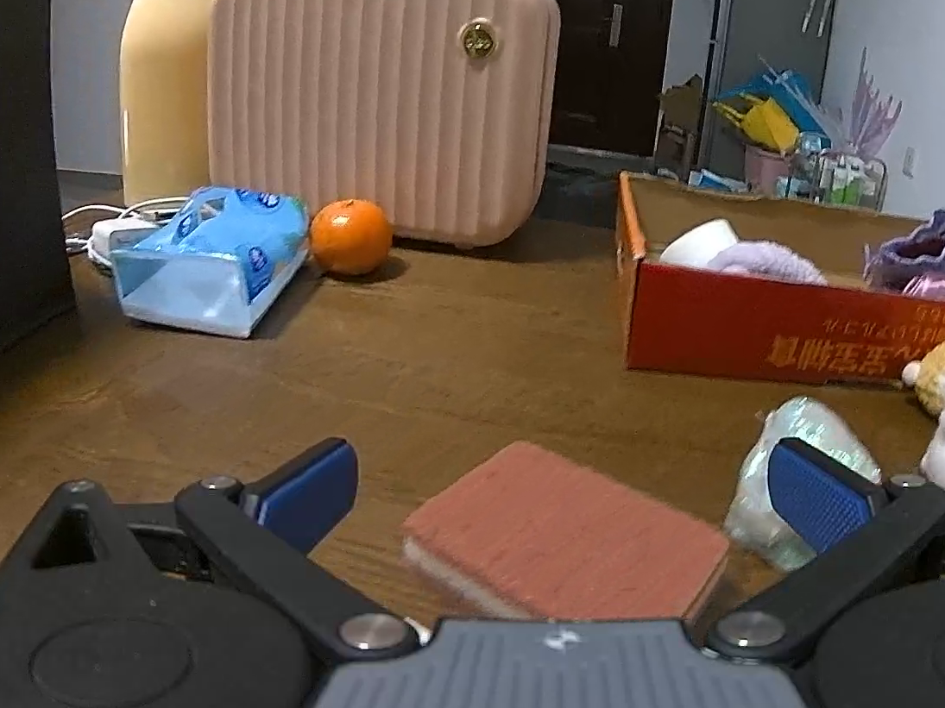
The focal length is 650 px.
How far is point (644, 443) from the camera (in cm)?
32.1
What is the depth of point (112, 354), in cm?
32.8
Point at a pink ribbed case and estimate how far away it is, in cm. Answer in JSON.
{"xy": [383, 90], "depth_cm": 48.4}
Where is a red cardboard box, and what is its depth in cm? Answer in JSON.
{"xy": [819, 340], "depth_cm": 37.4}
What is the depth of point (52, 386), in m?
0.285
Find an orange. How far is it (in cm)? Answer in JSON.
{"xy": [350, 236], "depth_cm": 45.5}
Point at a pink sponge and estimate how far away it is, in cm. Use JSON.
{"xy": [569, 534], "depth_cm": 21.3}
